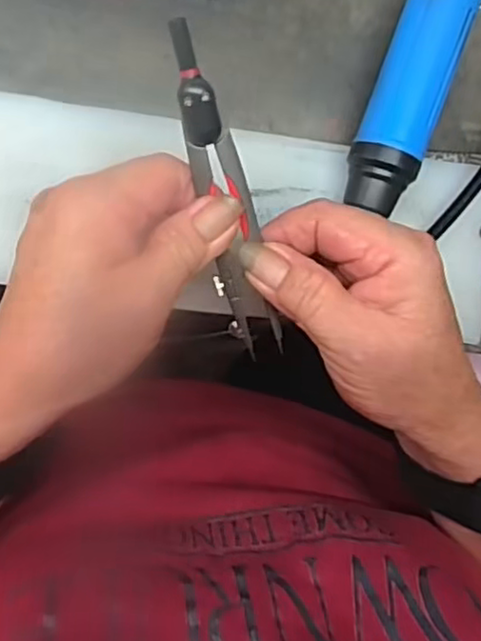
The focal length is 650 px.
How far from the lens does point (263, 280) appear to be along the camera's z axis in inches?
9.74

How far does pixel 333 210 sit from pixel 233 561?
0.455 ft

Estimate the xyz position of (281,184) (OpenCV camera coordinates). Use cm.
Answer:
(2.1, -7.0, 33.3)

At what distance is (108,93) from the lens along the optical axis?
1.046 feet

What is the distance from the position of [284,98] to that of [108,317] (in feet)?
0.610

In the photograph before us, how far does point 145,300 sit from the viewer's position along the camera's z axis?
21.6cm

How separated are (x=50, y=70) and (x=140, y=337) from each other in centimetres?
17.6

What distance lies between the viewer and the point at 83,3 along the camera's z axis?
315mm

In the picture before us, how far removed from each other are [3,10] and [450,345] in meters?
0.265

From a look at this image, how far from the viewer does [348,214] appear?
9.50 inches

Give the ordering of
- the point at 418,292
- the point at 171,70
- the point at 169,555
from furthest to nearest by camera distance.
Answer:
the point at 171,70
the point at 169,555
the point at 418,292

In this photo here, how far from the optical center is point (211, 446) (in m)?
0.328

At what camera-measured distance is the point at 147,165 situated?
0.227 m

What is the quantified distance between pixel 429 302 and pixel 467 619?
111 mm

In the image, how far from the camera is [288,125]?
33.9cm

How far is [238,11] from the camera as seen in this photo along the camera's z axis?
331 millimetres

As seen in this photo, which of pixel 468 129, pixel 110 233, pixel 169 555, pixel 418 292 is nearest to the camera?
pixel 110 233

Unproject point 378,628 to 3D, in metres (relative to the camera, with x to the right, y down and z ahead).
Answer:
(0.046, 0.104, 0.241)

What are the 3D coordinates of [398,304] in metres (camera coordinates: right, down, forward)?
(0.055, -0.006, 0.237)

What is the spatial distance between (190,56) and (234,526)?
0.189 meters

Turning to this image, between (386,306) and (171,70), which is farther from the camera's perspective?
(171,70)

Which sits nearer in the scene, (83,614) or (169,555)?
(83,614)
